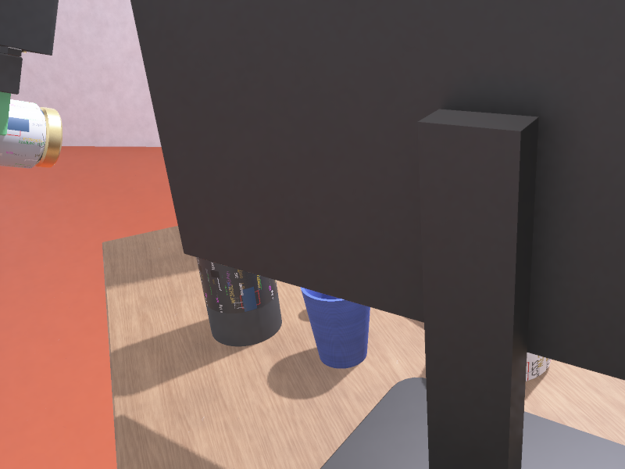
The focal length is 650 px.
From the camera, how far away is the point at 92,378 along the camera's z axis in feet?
7.064

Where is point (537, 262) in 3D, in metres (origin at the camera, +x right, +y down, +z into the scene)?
(0.126, 0.015, 0.361)

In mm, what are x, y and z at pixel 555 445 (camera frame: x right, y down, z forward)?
(182, 158, 484)

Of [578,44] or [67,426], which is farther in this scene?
[67,426]

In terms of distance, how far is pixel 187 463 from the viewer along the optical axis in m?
0.520

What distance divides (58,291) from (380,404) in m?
2.465

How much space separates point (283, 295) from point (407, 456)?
29.0 cm

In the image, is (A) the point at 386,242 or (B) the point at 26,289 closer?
(A) the point at 386,242

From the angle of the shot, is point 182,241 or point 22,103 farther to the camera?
point 22,103

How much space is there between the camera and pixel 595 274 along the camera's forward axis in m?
0.344

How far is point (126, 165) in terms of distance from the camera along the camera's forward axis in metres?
4.202

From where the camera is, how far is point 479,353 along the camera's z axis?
1.241 feet

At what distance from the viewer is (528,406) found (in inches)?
21.21

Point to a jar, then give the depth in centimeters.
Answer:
(31, 136), 58.9 centimeters

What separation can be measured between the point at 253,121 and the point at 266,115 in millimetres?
14

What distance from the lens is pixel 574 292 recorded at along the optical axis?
0.355 m

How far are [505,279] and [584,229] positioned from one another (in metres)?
0.048

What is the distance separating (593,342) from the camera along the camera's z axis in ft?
1.185
